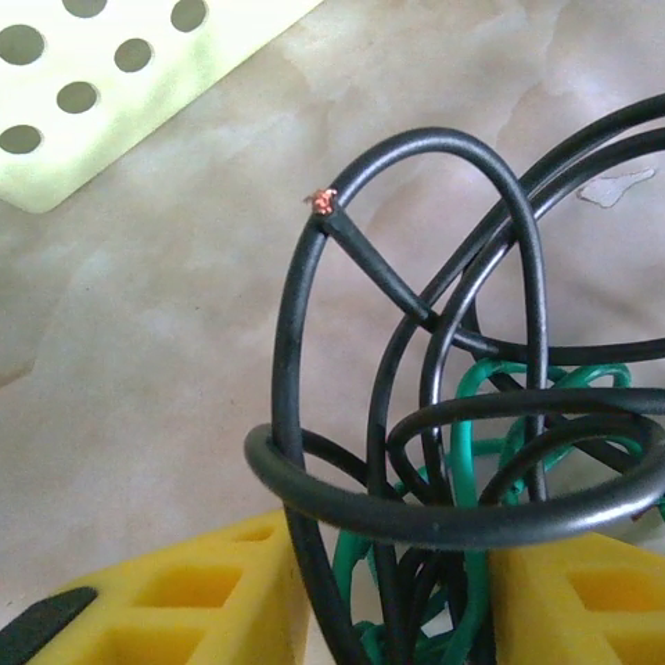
Pushing the pale yellow perforated plastic basket located at (x=72, y=79) from its right side in the image, would it travel toward the edge or the middle of the photo? Return JSON.
Answer:
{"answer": "the edge"}
For someone facing the lens head-on, which arm, right or left, could reach the pale yellow perforated plastic basket located at (x=72, y=79) without crossing their body? Return JSON.
Answer:
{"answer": "right"}
